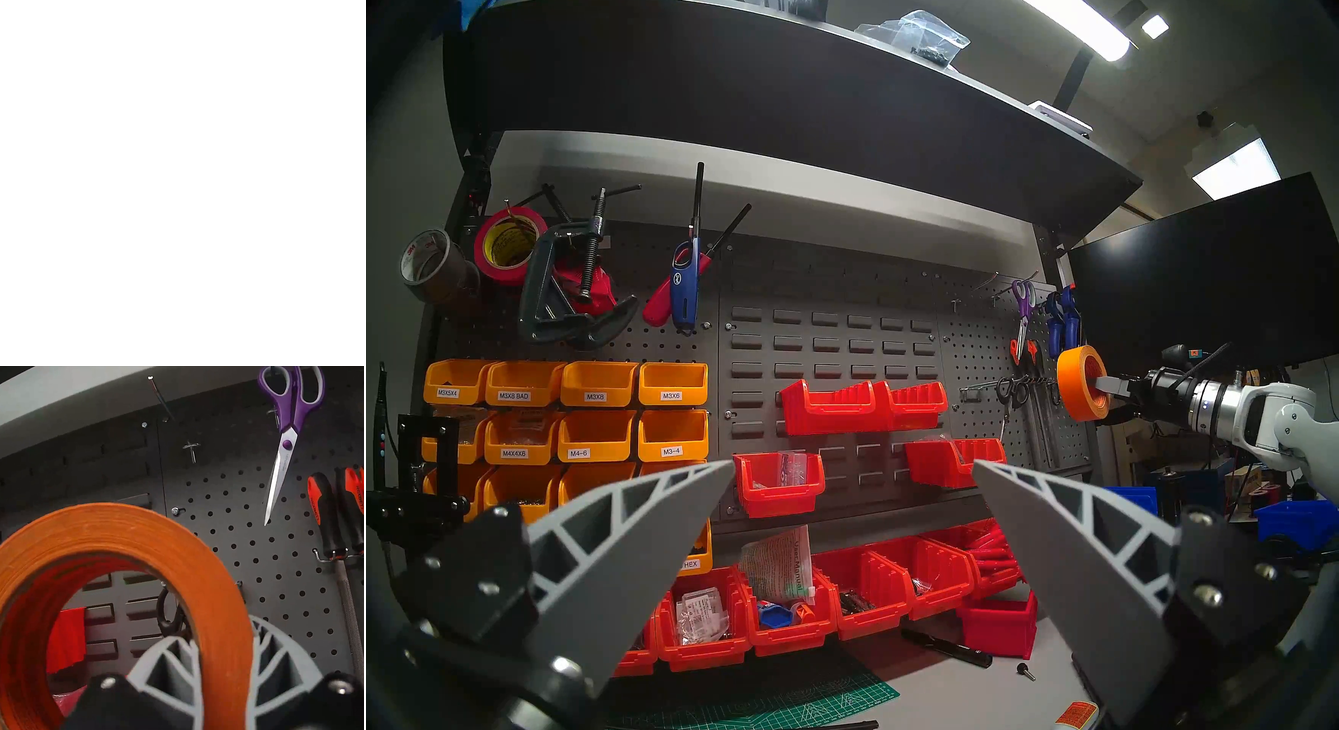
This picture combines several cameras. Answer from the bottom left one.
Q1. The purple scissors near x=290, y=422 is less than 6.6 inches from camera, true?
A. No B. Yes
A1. A

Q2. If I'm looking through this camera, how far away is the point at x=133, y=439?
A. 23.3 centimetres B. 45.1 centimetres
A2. B

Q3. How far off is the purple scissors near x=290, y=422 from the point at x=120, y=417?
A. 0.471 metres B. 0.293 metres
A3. B

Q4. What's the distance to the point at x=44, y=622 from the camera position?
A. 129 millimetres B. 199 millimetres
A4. A

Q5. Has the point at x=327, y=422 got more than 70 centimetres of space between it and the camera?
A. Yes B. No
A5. B

